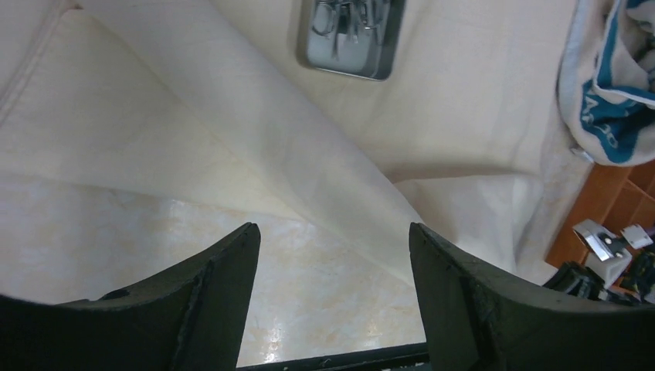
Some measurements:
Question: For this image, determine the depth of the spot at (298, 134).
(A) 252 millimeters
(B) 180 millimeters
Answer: (A)

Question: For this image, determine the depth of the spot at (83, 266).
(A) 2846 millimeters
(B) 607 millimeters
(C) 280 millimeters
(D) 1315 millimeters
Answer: (C)

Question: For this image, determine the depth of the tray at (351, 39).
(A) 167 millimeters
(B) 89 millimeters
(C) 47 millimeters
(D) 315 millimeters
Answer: (D)

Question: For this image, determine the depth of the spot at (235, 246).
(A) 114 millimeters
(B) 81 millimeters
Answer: (A)

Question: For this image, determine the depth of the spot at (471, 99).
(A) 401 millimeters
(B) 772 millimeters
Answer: (A)

